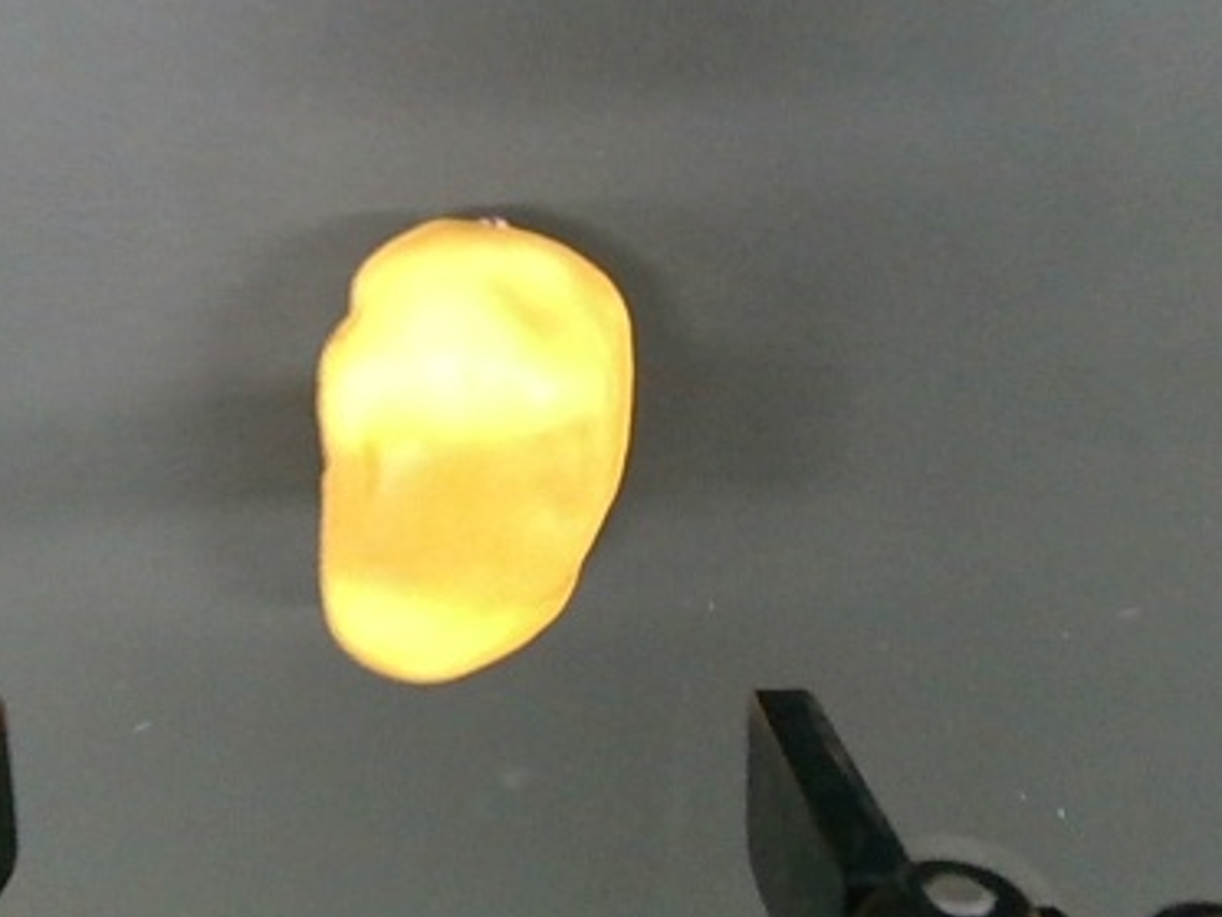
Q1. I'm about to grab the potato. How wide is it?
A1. 5.6 centimeters.

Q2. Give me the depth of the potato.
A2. 22.0 centimeters.

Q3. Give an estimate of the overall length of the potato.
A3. 8.5 centimeters.

